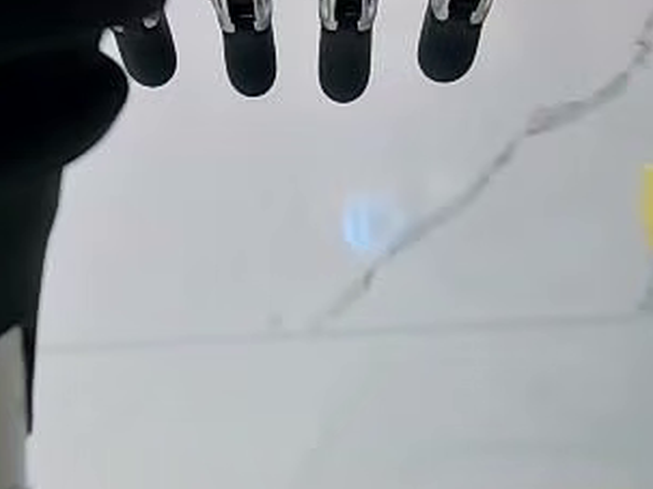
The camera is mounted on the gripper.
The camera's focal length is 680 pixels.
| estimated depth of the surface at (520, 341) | 0.52 m |
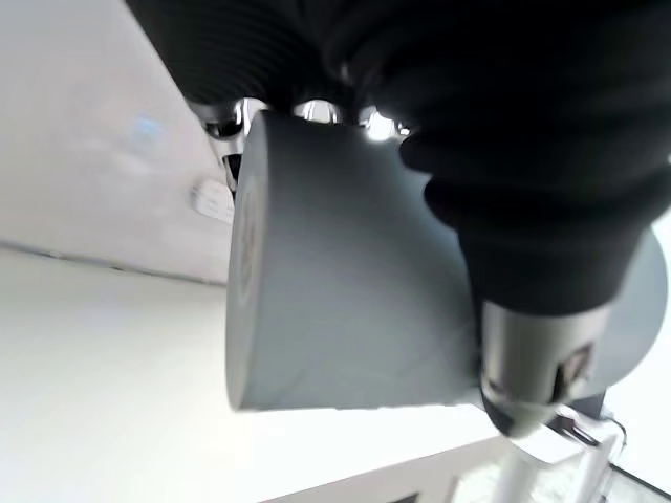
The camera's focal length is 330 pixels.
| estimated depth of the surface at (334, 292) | 0.08 m |
